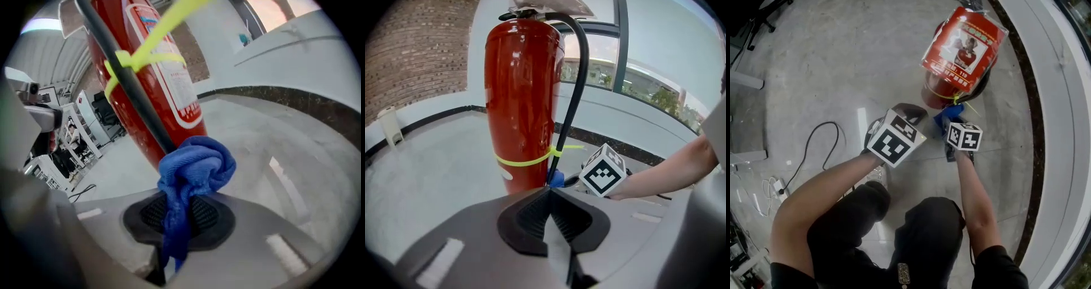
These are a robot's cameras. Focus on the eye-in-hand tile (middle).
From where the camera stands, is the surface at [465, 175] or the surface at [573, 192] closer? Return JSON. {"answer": "surface at [573, 192]"}
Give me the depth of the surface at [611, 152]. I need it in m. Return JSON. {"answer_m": 0.166}
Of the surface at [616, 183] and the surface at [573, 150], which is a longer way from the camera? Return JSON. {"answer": "surface at [573, 150]"}
